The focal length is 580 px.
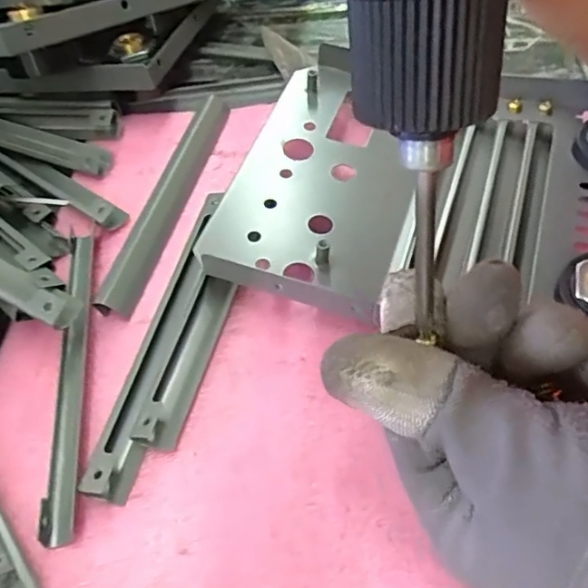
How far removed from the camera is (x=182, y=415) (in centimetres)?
22.5

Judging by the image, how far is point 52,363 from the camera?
24.8 centimetres

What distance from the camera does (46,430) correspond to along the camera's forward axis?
229 millimetres

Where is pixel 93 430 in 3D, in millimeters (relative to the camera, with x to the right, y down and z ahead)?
(-79, 54, 227)

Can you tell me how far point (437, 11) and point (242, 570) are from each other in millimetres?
172

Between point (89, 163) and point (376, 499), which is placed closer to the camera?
point (376, 499)

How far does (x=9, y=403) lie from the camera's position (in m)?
0.238

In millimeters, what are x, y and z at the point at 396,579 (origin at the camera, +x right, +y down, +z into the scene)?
(33, 91, 184)

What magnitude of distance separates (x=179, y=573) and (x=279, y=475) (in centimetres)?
4.6

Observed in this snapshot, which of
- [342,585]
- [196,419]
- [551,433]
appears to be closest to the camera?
[551,433]

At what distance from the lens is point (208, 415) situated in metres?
0.224

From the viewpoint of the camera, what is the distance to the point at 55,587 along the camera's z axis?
0.636 feet

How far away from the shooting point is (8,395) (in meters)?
0.241

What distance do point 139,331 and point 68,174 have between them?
0.120 m

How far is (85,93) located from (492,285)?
27.8 cm

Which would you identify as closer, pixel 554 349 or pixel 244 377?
pixel 554 349

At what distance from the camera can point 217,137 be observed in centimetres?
32.6

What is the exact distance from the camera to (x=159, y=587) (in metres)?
0.191

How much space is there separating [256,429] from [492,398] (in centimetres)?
10.3

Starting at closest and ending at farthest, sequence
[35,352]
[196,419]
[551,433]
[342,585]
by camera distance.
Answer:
1. [551,433]
2. [342,585]
3. [196,419]
4. [35,352]

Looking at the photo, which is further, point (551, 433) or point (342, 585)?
point (342, 585)

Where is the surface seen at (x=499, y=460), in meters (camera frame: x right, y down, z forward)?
(0.048, 0.038, 0.134)
